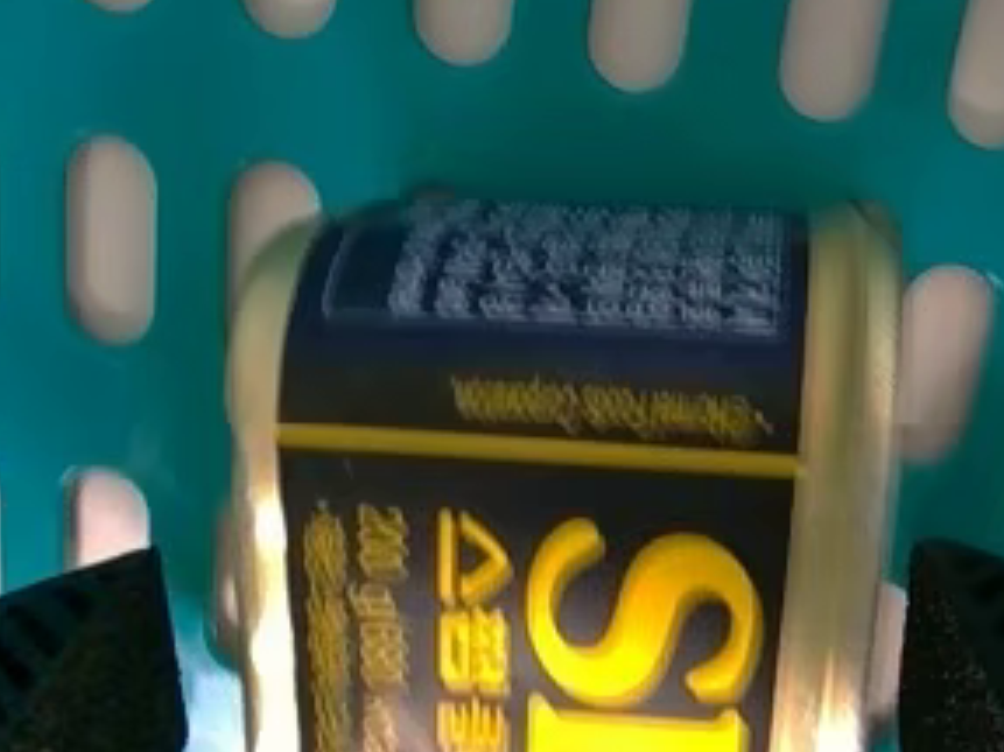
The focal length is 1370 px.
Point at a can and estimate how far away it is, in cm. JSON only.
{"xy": [564, 452], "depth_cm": 10.3}
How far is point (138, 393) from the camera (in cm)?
16.0
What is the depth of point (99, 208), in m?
0.152
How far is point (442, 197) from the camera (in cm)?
15.0
